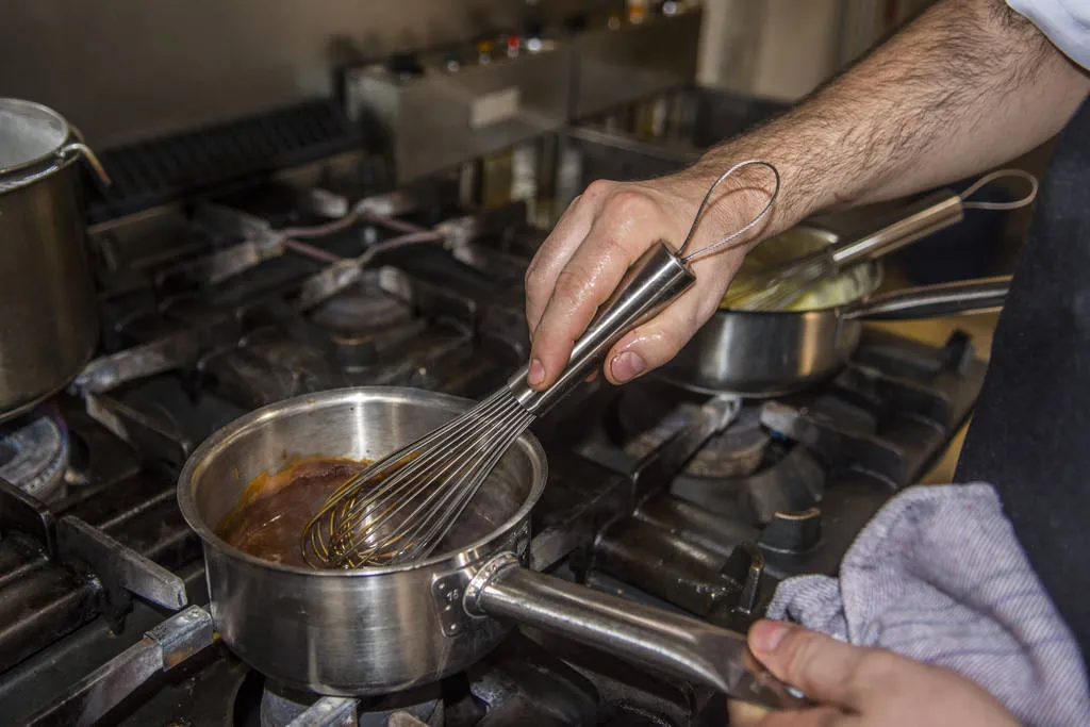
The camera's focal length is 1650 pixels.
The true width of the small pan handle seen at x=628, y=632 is 0.02 metres.
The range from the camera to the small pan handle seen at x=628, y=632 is 0.67 metres.
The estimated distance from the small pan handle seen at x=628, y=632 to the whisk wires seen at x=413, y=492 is 0.17 metres.
